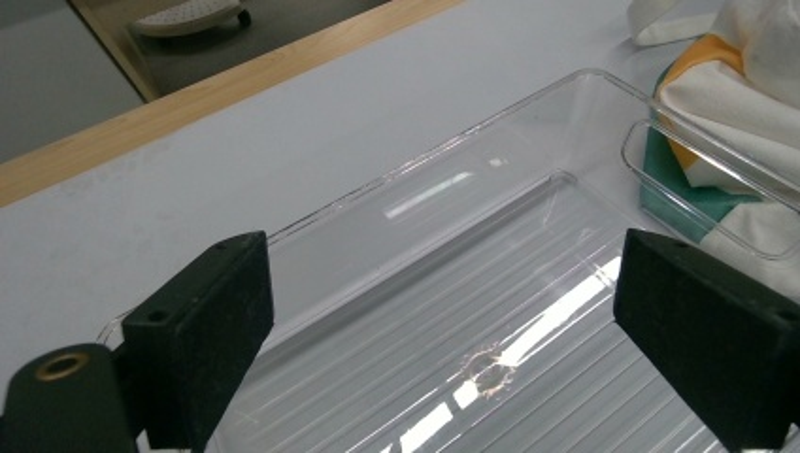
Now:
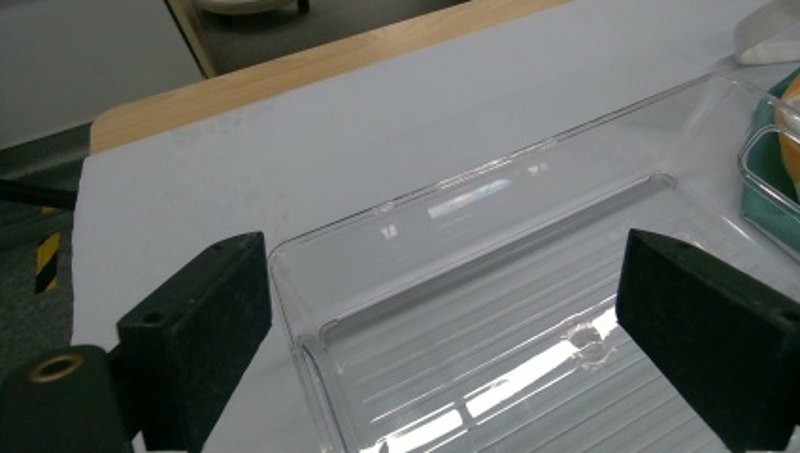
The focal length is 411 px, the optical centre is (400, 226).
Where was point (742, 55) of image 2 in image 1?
[638, 38]
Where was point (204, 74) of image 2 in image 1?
[146, 102]
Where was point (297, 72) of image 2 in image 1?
[200, 102]
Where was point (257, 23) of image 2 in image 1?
[199, 42]
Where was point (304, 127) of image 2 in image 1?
[201, 163]
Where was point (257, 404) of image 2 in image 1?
out of view
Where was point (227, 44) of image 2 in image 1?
[169, 67]
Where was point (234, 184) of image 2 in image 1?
[126, 234]
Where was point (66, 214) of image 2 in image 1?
hidden
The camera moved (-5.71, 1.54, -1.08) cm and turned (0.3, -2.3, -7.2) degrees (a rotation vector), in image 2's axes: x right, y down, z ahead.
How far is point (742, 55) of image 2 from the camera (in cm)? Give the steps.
In image 1: (638, 38)
Lens distortion: small
Without the rotation = (638, 38) rotated by (-0.3, 2.3, 7.2) degrees = (682, 69)
Disparity in x = 682 − 742 = -60 px
Pixels from centre = 682 − 400 = 282 px
Depth = (focal length × move right − pixels from centre × move ahead) / disparity = (411 × (-5.71) − 282 × (-1.08)) / (-60) = (-2346.81 − (-304.56)) / (-60) = -2042.25 / (-60) = 34.0 cm
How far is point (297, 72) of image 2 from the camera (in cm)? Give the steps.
In image 1: (200, 102)
Lens distortion: small
Without the rotation = (200, 102) rotated by (-0.3, 2.3, 7.2) degrees = (237, 84)
Disparity in x = 237 − 297 = -60 px
Pixels from centre = 237 − 400 = -163 px
Depth = (focal length × move right − pixels from centre × move ahead) / disparity = (411 × (-5.71) − (-163) × (-1.08)) / (-60) = (-2346.81 − 176.04) / (-60) = -2522.85 / (-60) = 42.0 cm
